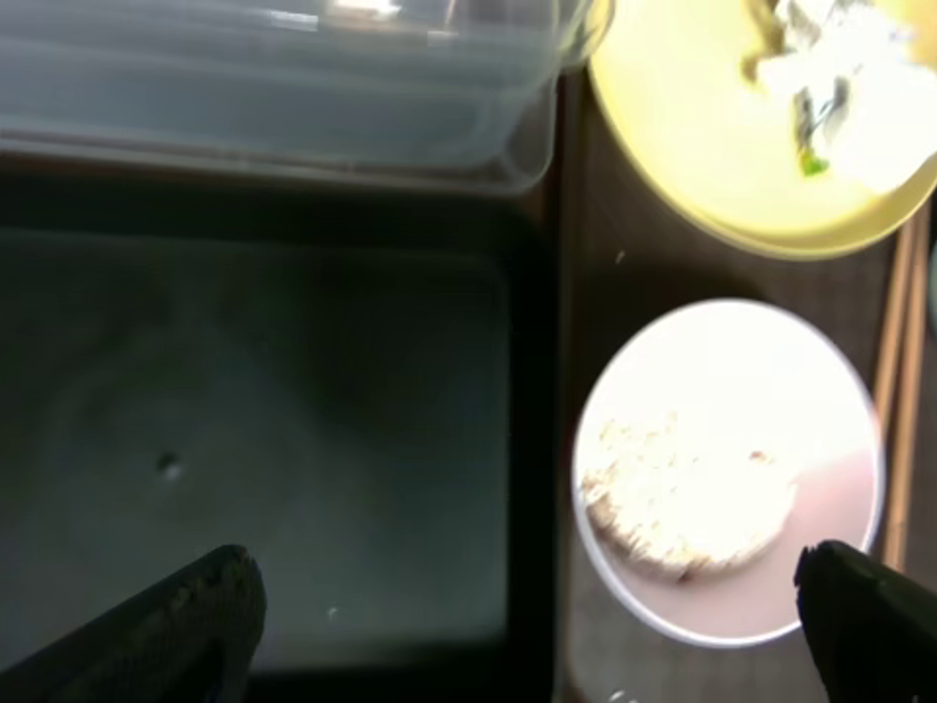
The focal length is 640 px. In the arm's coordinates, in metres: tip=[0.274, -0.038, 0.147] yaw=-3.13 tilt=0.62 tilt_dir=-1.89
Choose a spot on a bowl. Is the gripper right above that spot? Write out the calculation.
Bowl: pixel (727, 362)
Going straight down, the gripper lands at: (430, 486)
Error right in the picture ≈ 0.116 m
Error up in the picture ≈ 0.051 m
Picture right, in the arm's axes = (cos(yaw), sin(yaw)) = (cos(-3.13), sin(-3.13)) = (-1.000, -0.012)
Picture up, in the arm's axes = (-sin(yaw), cos(yaw)) = (0.012, -1.000)
Move = error right × picture right + error up × picture up = 0.116 × (-1.000, -0.012) + 0.051 × (0.012, -1.000) = (-0.115, -0.052) m
Target = tip + move = (0.274, -0.038) + (-0.115, -0.052) = (0.159, -0.090) m
Length of the move = √((-0.115)² + (-0.052)²) = 0.126 m
Lined up (within 0.02 m)? 0.126 ≥ 0.02, so no
